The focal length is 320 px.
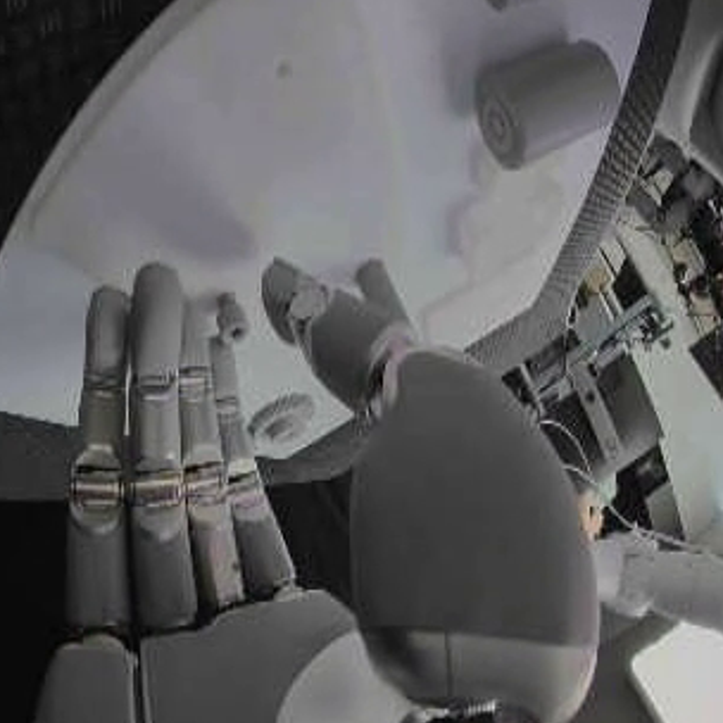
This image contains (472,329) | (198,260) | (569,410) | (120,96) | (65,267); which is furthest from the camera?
(569,410)

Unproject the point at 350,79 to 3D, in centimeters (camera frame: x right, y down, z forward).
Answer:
(-0.1, -7.7, 9.6)

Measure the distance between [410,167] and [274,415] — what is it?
0.196 metres

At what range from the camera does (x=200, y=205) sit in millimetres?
104

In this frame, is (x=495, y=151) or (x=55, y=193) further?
(x=495, y=151)

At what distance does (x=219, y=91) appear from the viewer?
78mm

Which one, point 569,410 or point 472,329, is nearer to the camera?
point 472,329

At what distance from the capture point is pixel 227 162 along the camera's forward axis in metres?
0.098

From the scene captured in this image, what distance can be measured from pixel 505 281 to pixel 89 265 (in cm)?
31.0

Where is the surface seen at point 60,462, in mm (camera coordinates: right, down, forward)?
(-228, 56, 168)

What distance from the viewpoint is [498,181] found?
0.565 feet

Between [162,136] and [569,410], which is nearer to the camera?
[162,136]

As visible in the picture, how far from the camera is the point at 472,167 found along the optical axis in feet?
0.508

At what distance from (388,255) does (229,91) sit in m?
0.118

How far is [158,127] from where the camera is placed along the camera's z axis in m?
0.075

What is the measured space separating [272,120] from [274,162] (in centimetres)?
1.5

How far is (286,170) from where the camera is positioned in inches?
4.40

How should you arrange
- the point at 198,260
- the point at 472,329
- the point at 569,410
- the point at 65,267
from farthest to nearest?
the point at 569,410 → the point at 472,329 → the point at 198,260 → the point at 65,267

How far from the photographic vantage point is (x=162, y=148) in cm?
8.1

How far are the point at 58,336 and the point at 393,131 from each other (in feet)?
0.531

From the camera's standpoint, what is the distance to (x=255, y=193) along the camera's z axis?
0.113 meters

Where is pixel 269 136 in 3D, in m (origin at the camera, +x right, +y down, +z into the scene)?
(-0.029, -0.063, 0.099)

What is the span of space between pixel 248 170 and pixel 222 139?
0.015 metres
